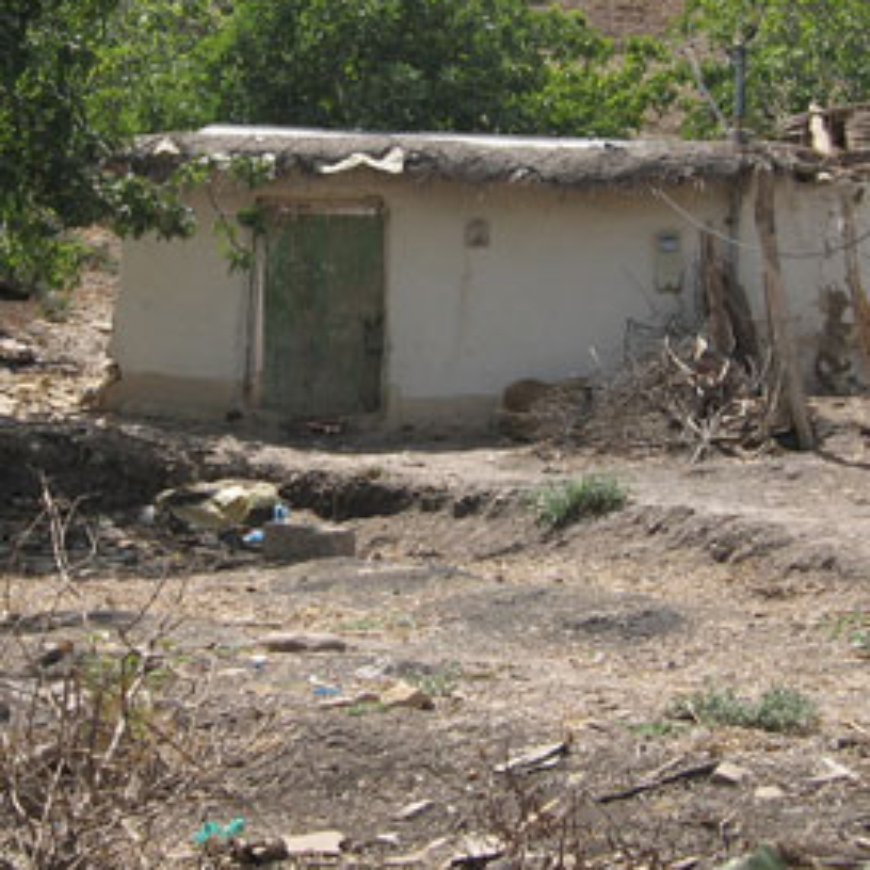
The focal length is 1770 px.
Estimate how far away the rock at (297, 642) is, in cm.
613.7
